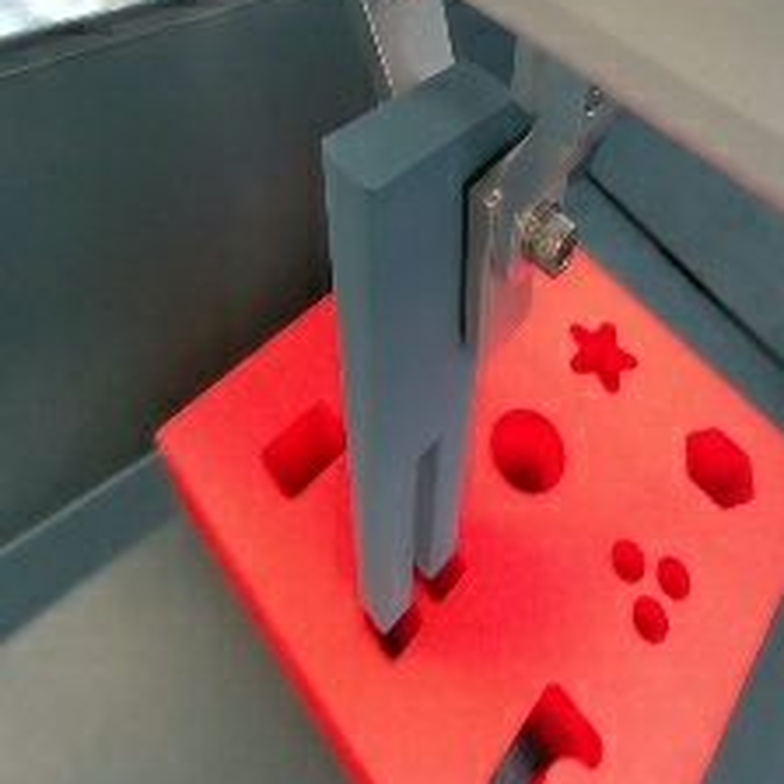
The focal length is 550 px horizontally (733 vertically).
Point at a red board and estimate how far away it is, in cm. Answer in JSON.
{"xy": [610, 607], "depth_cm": 22.4}
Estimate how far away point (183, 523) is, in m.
0.27
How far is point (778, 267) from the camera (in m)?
0.37
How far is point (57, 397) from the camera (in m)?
0.25
